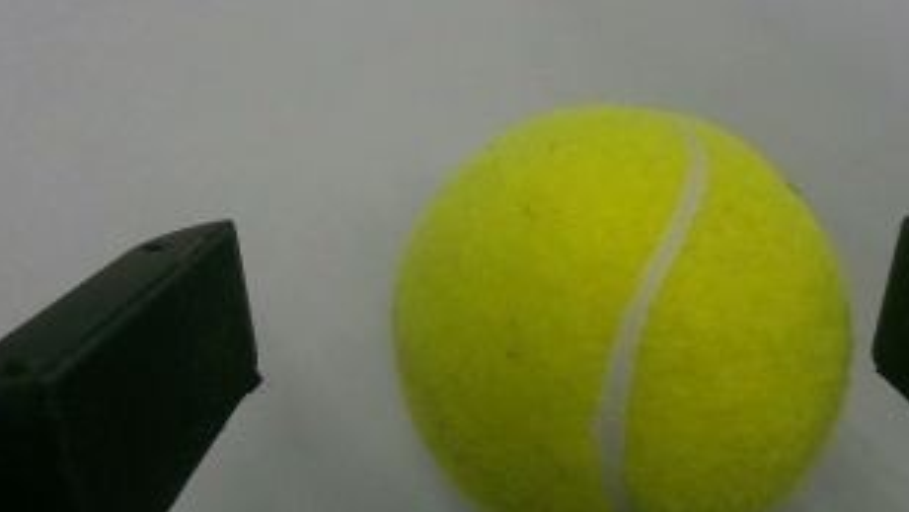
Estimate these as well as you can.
the tennis ball seen at 620,312 - width ... 5.7cm
